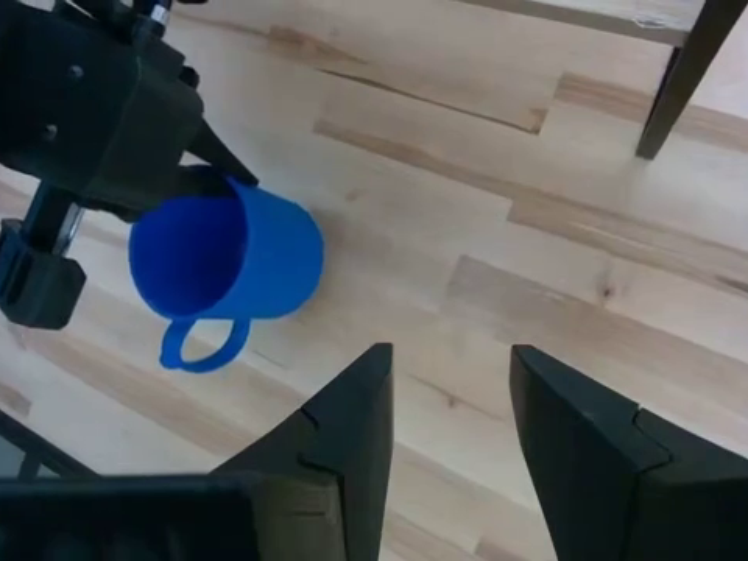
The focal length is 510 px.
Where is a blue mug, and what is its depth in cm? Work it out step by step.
Position in the image: (223, 251)
Edges: (146, 300), (321, 240)
Apparent size = sqrt((321 - 146)**2 + (300 - 240)**2) = 185 px
Real size ~ 11.3 cm
Depth = focal length * real size / apparent size = 510 * 11.3 / 185 = 31.2 cm
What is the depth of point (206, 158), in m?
0.256
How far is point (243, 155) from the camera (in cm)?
38.7
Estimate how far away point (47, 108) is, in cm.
18.2
